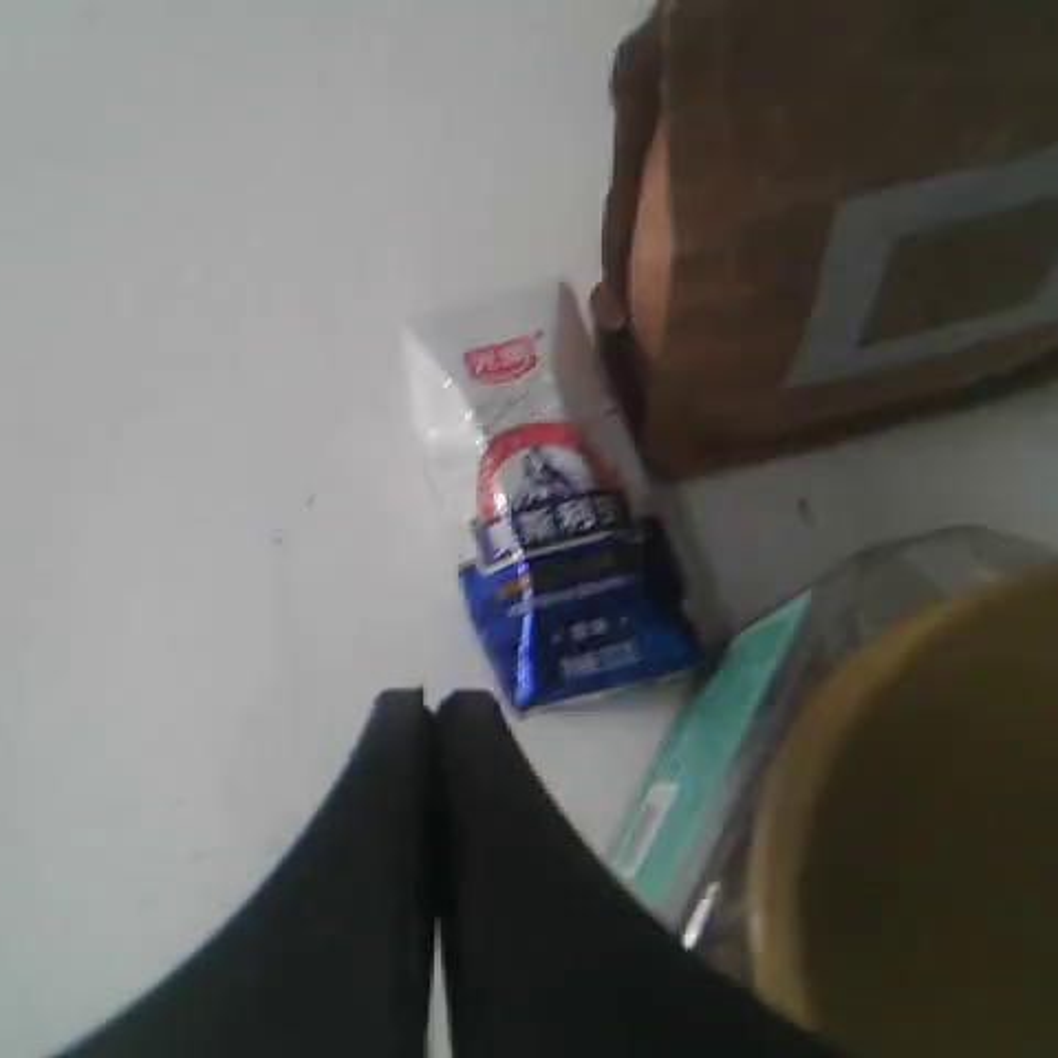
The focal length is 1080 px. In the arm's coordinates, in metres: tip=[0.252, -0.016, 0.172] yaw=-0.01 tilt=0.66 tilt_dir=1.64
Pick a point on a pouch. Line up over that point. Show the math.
Pouch: at (865, 219)
Spot straight below the gripper: (466, 794)
Error right in the image ~ 0.077 m
Error up in the image ~ 0.101 m
Image right, in the arm's axes = (cos(yaw), sin(yaw)) = (cos(-0.01), sin(-0.01)) = (1.000, -0.010)
Image up, in the arm's axes = (-sin(yaw), cos(yaw)) = (0.010, 1.000)
Move = error right * image right + error up * image up = 0.077 * (1.000, -0.010) + 0.101 * (0.010, 1.000) = (0.078, 0.100) m
New position = tip + move = (0.252, -0.016) + (0.078, 0.100) = (0.330, 0.084) m
Distance to move = sqrt(0.078**2 + 0.100**2) = 0.127 m
Already lined up (within 0.02 m)? 0.127 >= 0.02, so no
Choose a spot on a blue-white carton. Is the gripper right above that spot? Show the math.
Blue-white carton: at (552, 530)
Spot straight below the gripper: (466, 794)
Error right in the image ~ 0.021 m
Error up in the image ~ 0.057 m
Image right, in the arm's axes = (cos(yaw), sin(yaw)) = (cos(-0.01), sin(-0.01)) = (1.000, -0.010)
Image up, in the arm's axes = (-sin(yaw), cos(yaw)) = (0.010, 1.000)
Move = error right * image right + error up * image up = 0.021 * (1.000, -0.010) + 0.057 * (0.010, 1.000) = (0.022, 0.057) m
New position = tip + move = (0.252, -0.016) + (0.022, 0.057) = (0.274, 0.041) m
Distance to move = sqrt(0.022**2 + 0.057**2) = 0.061 m
Lined up (within 0.02 m)? 0.061 >= 0.02, so no
